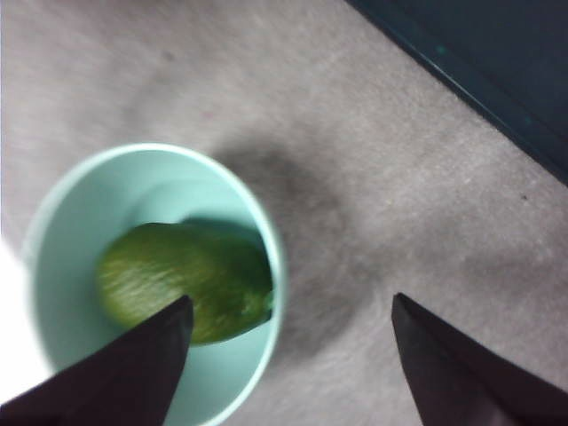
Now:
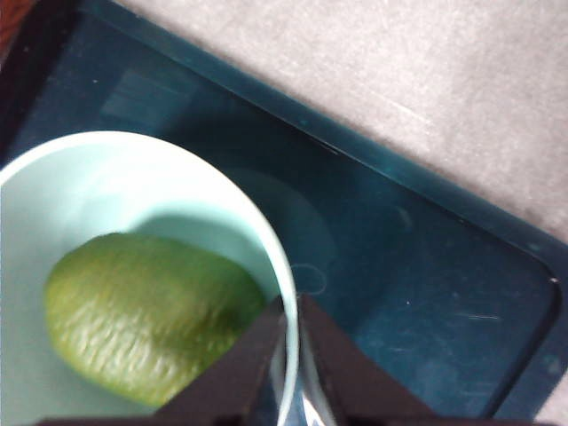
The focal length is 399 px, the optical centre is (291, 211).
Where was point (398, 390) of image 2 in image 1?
on the gripper
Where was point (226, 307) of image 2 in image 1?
moved
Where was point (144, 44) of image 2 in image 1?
out of view
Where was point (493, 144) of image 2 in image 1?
out of view
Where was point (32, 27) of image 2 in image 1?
out of view
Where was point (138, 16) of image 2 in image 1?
out of view
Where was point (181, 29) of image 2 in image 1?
out of view
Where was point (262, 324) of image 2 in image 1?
on the gripper
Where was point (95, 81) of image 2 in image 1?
out of view
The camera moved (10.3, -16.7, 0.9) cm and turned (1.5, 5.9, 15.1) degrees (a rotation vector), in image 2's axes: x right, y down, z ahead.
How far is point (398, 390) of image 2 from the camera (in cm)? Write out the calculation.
In image 1: it moves with the camera, so can't triangulate
Estimated depth ≈ 7.3 cm
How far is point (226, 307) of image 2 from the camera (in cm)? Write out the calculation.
In image 1: it moved, so can't triangulate
Estimated depth ≈ 12.8 cm
